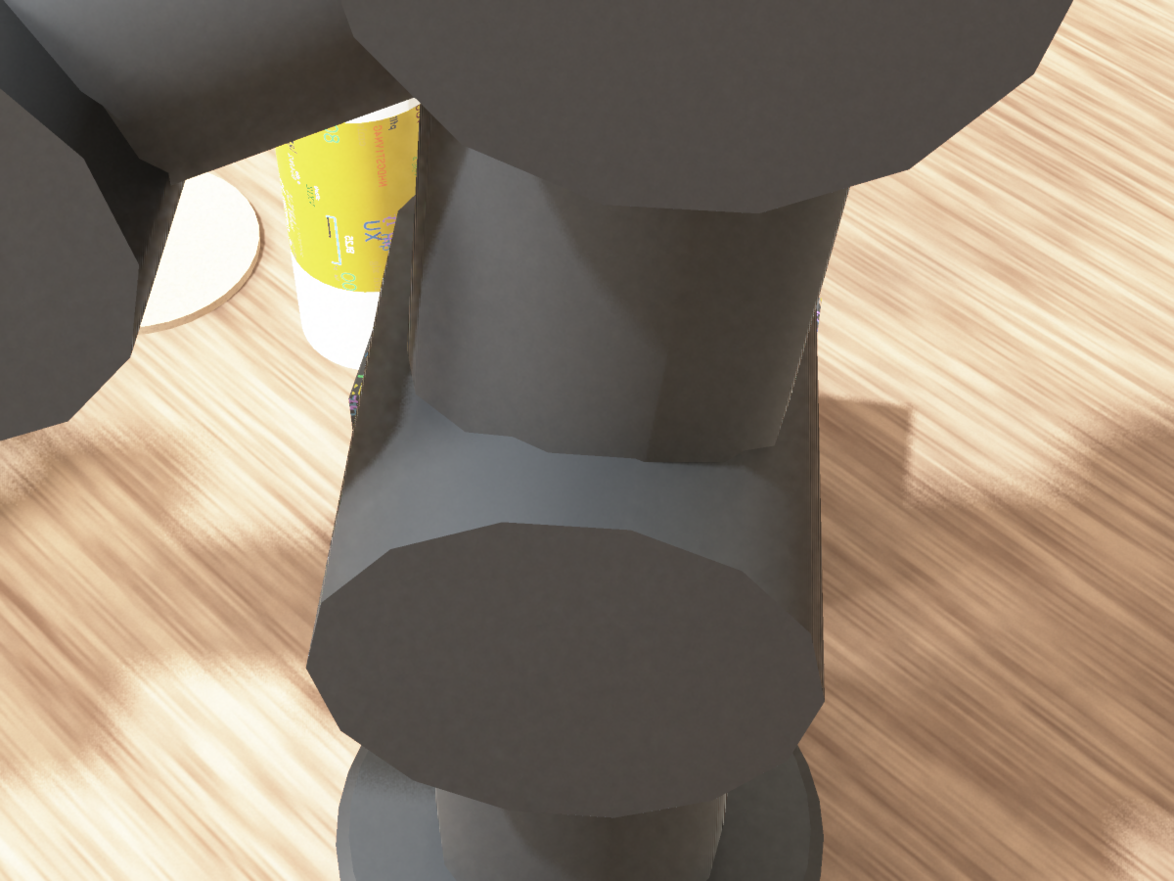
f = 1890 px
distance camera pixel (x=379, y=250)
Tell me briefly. Depth: 0.645 m.
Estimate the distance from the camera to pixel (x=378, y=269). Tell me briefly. Approximately 0.651 m.
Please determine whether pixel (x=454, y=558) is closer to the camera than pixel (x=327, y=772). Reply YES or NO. YES
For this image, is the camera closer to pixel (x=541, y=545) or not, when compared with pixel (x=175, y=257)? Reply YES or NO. YES
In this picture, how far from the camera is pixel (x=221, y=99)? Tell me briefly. About 0.306 m.
